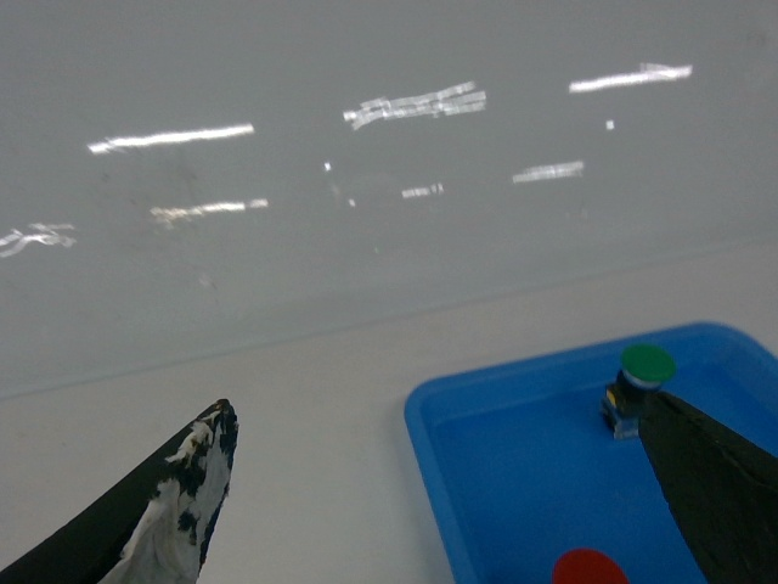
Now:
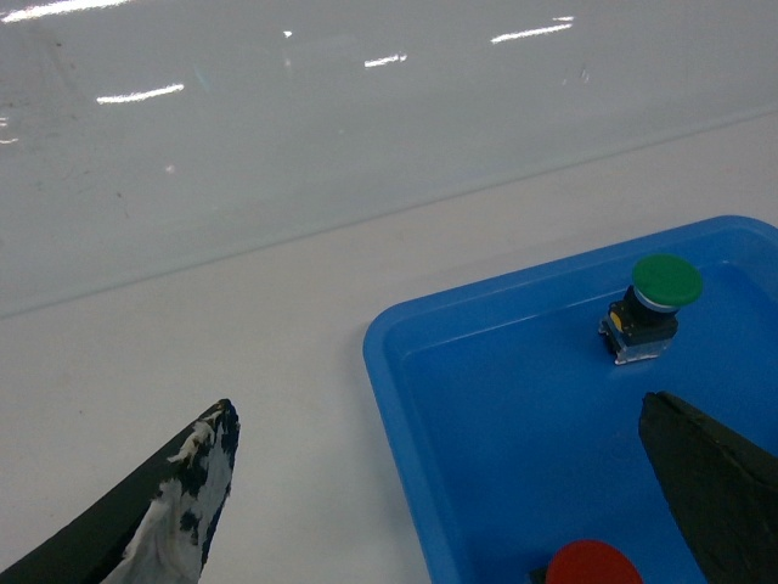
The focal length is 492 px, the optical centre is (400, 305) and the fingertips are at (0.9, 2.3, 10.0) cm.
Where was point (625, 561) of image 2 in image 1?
[614, 563]
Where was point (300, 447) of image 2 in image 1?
[348, 492]
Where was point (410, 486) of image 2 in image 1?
[443, 523]
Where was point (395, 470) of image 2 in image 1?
[430, 510]
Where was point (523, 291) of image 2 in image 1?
[535, 375]
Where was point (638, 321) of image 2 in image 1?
[628, 398]
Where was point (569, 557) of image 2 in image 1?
[568, 563]
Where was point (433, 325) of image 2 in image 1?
[461, 398]
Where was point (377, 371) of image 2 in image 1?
[415, 430]
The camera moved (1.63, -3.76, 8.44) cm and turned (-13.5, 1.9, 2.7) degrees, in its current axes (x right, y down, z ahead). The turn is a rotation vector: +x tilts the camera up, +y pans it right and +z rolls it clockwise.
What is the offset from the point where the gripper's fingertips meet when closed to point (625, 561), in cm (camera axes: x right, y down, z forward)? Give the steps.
Same point in image 1: (614, 563)
Lens distortion: small
Corrected for the turn = (614, 563) rotated by (13.5, -1.9, -2.7) degrees = (586, 418)
Shift in y = 418 - 561 = -143 px
Pixels from centre = 418 - 305 = 113 px
Depth = (focal length · move down - pixels from centre · move ahead) / shift = (492 · (-3.76) - 113 · 8.44) / (-143) = (-1849.92 - 953.72) / (-143) = -2803.64 / (-143) = 19.6 cm
Right of the camera = (x - centre x) · depth / focal length = (625 - 400) · 19.6 / 492 = 9.0 cm
Down from the camera = (y - centre y) · depth / focal length = (561 - 305) · 19.6 / 492 = 10.2 cm
Offset = (right, down, depth) - fingertips = (9.0, 10.2, 19.6) - (0.9, 2.3, 10.0) = (8.1, 7.9, 9.6) cm
Between the fingers? no
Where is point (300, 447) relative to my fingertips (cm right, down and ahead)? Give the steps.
Same point in image 1: (348, 492)
Lens distortion: small
Corrected for the turn = (348, 492) rotated by (13.5, -1.9, -2.7) degrees = (341, 371)
Shift in y = 371 - 447 = -76 px
Pixels from centre = 371 - 305 = 66 px
Depth = (focal length · move down - pixels from centre · move ahead) / shift = (492 · (-3.76) - 66 · 8.44) / (-76) = (-1849.92 - 557.04) / (-76) = -2406.96 / (-76) = 31.7 cm
Right of the camera = (x - centre x) · depth / focal length = (300 - 400) · 31.7 / 492 = -6.4 cm
Down from the camera = (y - centre y) · depth / focal length = (447 - 305) · 31.7 / 492 = 9.1 cm
Offset = (right, down, depth) - fingertips = (-6.4, 9.1, 31.7) - (0.9, 2.3, 10.0) = (-7.3, 6.8, 21.7) cm
Between the fingers? no
